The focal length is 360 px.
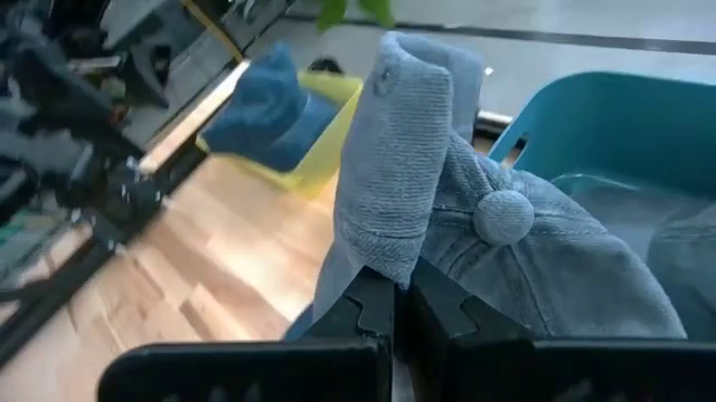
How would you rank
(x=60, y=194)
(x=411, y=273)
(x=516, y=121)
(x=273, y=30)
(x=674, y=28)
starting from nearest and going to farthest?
1. (x=411, y=273)
2. (x=516, y=121)
3. (x=60, y=194)
4. (x=674, y=28)
5. (x=273, y=30)

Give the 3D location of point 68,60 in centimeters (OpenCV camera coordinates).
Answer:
(-28.7, -13.8, 34.8)

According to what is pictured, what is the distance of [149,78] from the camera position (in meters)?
0.378

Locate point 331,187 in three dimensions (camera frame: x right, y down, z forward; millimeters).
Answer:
(-47, -22, 519)

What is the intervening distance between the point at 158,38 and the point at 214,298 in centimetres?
32.5

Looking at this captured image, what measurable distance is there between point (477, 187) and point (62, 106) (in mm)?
391

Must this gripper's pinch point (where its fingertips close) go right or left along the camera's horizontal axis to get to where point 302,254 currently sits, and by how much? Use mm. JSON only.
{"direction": "left", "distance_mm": 91}

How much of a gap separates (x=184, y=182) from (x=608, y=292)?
27.22 inches

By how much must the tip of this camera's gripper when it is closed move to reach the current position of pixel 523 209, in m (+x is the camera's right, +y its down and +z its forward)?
(0.038, -0.016, 0.001)

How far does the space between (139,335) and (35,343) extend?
226mm

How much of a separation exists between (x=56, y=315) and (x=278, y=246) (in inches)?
16.46

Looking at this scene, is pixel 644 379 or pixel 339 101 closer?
pixel 644 379

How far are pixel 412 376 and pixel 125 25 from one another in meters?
1.156

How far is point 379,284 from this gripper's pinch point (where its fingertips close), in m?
0.030

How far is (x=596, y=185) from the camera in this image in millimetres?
359

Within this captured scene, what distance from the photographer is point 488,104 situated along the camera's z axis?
1701mm

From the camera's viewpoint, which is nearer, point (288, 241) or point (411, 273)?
point (411, 273)

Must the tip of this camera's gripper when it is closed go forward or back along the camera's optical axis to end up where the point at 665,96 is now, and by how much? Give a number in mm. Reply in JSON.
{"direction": "forward", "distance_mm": 180}

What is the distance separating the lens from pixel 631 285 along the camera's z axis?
11.5 centimetres

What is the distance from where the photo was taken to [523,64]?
1773mm

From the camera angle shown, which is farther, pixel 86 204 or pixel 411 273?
pixel 86 204

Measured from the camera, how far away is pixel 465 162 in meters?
0.113

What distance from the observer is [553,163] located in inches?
14.48

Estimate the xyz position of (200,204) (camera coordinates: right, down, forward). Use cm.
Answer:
(-27.7, 0.4, 61.1)

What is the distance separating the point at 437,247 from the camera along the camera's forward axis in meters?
0.118

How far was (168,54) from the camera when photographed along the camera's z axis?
1.383ft

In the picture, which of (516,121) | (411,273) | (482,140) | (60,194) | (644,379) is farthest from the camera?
(60,194)
